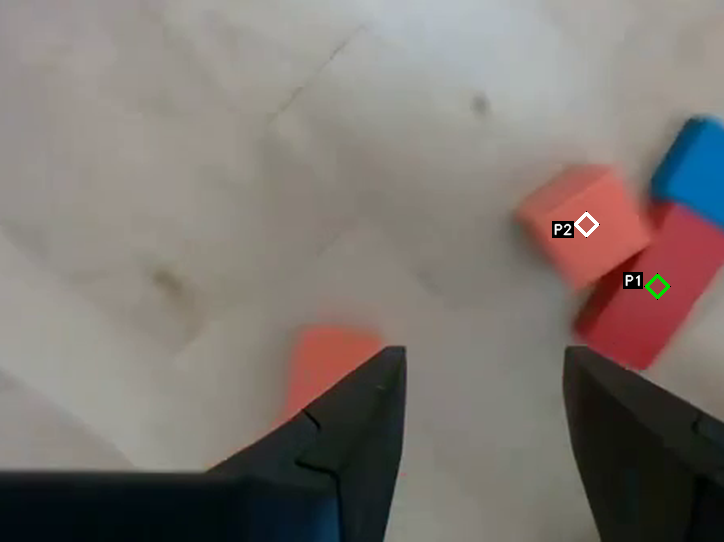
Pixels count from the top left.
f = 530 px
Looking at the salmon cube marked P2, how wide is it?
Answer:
1.2 inches
